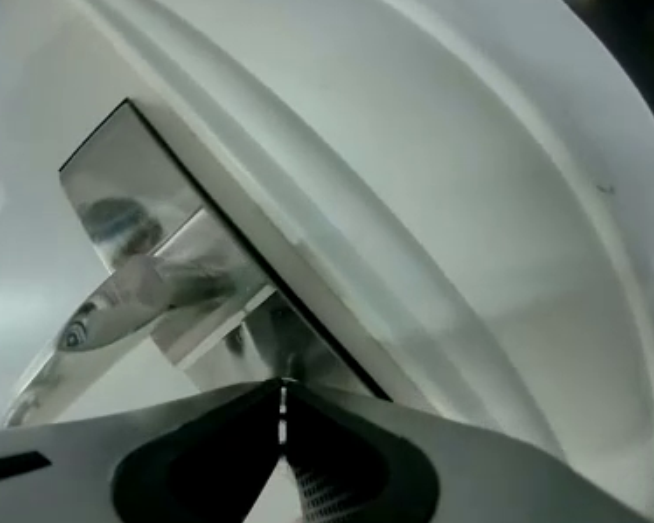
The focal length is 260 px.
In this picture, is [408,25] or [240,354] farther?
[240,354]

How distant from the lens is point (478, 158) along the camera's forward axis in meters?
0.089

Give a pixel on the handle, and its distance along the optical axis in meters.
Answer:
(126, 301), 0.064 meters

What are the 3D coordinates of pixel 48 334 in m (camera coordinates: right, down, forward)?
(-0.184, 0.053, 0.115)

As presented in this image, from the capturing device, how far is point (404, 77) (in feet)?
0.289

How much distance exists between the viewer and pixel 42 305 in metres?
0.115

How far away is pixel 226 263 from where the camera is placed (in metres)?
0.117

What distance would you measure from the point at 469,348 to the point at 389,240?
0.187 ft

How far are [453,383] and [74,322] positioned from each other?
145 millimetres

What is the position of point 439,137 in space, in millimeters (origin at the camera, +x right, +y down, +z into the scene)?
(43, -45, 90)

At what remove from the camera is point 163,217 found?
0.392ft

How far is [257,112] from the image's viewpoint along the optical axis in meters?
0.098

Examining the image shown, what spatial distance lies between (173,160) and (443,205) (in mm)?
133

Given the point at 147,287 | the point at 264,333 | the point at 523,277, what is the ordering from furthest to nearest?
1. the point at 264,333
2. the point at 523,277
3. the point at 147,287

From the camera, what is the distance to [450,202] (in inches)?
3.67

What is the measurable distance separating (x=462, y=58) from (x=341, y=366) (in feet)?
0.464

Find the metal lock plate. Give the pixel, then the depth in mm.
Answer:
(153,186), 120 mm

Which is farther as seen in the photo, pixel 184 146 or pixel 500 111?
pixel 184 146

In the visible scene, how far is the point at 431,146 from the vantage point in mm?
91

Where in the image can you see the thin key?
(284,399)
